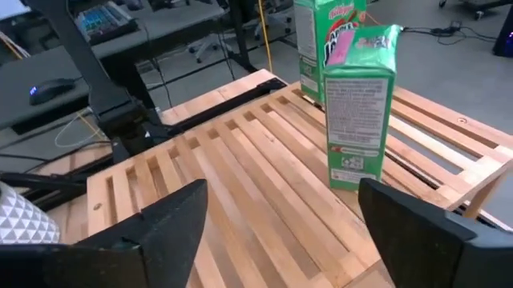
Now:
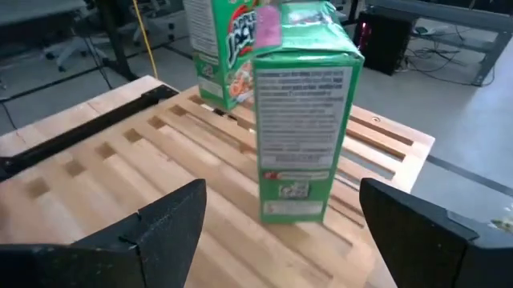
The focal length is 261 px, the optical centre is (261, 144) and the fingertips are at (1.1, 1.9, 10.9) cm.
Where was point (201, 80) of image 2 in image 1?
[302, 77]
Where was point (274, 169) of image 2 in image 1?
[338, 144]
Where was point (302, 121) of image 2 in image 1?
[356, 113]
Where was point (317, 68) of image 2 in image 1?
[364, 78]
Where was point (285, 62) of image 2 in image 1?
[343, 74]
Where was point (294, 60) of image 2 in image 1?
[349, 73]
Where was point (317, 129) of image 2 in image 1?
[366, 118]
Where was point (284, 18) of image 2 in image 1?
[355, 40]
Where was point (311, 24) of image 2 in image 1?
[370, 47]
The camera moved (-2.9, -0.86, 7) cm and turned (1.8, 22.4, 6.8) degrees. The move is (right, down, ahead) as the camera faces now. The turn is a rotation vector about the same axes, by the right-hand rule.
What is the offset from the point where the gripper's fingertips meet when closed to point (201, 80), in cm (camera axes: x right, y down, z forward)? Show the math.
Same point in image 1: (302, 77)
Lens distortion: small
Corrected for the turn = (302, 77) rotated by (-1.8, -22.4, -6.8) degrees = (191, 86)
Disparity in x = 191 − 201 = -10 px
Pixels from centre = 191 − 261 = -70 px
Depth = (focal length × move right − pixels from centre × move ahead) / disparity = (261 × (-2.9) − (-70) × 7) / (-10) = (-756.9 − (-490)) / (-10) = -266.9 / (-10) = 26.7 cm
Right of the camera = (x − centre x) × depth / focal length = (201 − 261) × 26.7 / 261 = -6.1 cm
Down from the camera = (y − centre y) × depth / focal length = (80 − 144) × 26.7 / 261 = -6.5 cm
Offset = (right, down, depth) − fingertips = (-6.1, -6.5, 26.7) − (1.1, 1.9, 10.9) = (-7.2, -8.4, 15.8) cm
Between the fingers? no
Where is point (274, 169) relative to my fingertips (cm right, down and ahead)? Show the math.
Same point in image 1: (338, 144)
Lens distortion: small
Corrected for the turn = (338, 144) rotated by (-1.8, -22.4, -6.8) degrees = (234, 149)
Disparity in x = 234 − 274 = -40 px
Pixels from centre = 234 − 261 = -27 px
Depth = (focal length × move right − pixels from centre × move ahead) / disparity = (261 × (-2.9) − (-27) × 7) / (-40) = (-756.9 − (-189)) / (-40) = -567.9 / (-40) = 14.2 cm
Right of the camera = (x − centre x) × depth / focal length = (274 − 261) × 14.2 / 261 = 0.7 cm
Down from the camera = (y − centre y) × depth / focal length = (169 − 144) × 14.2 / 261 = 1.4 cm
Offset = (right, down, depth) − fingertips = (0.7, 1.4, 14.2) − (1.1, 1.9, 10.9) = (-0.4, -0.5, 3.3) cm
Between the fingers? no
